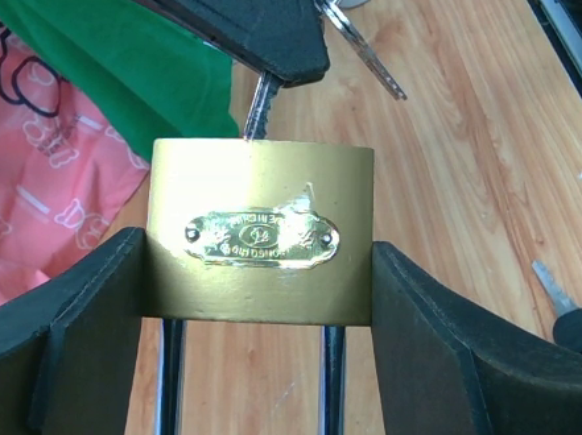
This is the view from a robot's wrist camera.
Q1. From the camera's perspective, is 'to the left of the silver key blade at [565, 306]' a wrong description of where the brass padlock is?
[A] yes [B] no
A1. B

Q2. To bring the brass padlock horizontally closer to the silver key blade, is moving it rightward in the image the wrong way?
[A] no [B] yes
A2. A

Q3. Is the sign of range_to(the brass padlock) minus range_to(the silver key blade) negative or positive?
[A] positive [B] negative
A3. B

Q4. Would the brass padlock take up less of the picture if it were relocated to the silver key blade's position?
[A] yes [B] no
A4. A

